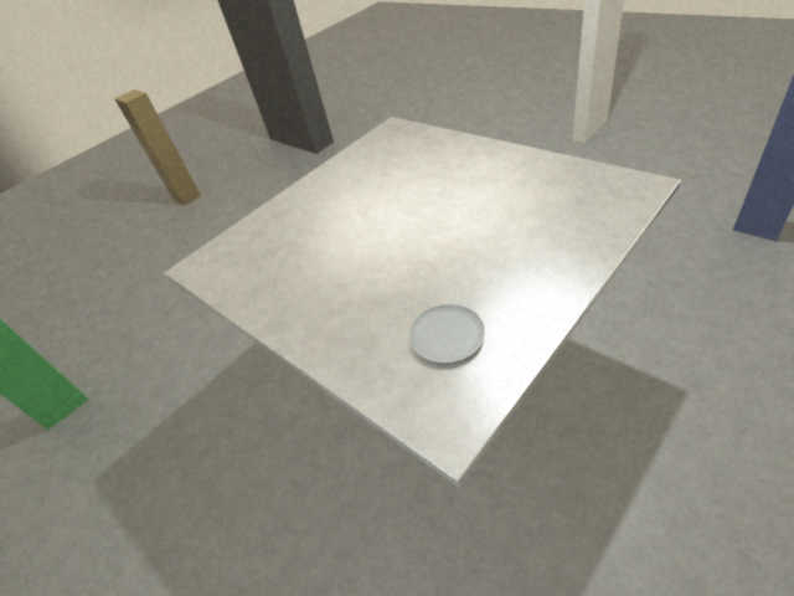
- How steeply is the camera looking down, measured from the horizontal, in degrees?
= 44
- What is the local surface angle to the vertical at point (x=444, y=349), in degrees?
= 90
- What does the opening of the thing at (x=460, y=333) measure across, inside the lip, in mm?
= 179
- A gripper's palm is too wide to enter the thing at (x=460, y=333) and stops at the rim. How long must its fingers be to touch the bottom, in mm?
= 11
